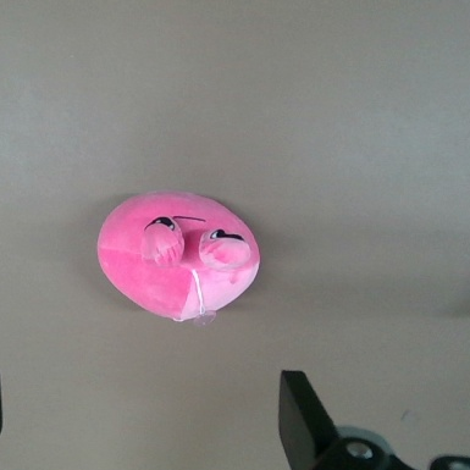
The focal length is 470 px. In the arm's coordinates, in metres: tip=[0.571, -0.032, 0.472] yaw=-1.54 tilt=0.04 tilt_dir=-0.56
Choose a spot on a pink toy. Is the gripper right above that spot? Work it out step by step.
Pink toy: at (178, 255)
Going straight down, the gripper lands at: (153, 264)
Error right in the image ≈ 0.025 m
Error up in the image ≈ 0.010 m
Image right, in the arm's axes = (cos(yaw), sin(yaw)) = (cos(-1.54), sin(-1.54)) = (0.031, -1.000)
Image up, in the arm's axes = (-sin(yaw), cos(yaw)) = (1.000, 0.031)
Move = error right · image right + error up · image up = 0.025 · (0.031, -1.000) + 0.010 · (1.000, 0.031) = (0.011, -0.025) m
Goal = tip + move = (0.571, -0.032) + (0.011, -0.025) = (0.582, -0.057) m
Length of the move = √(0.011² + (-0.025)²) = 0.027 m
Lined up (within 0.02 m)? 0.027 ≥ 0.02, so no
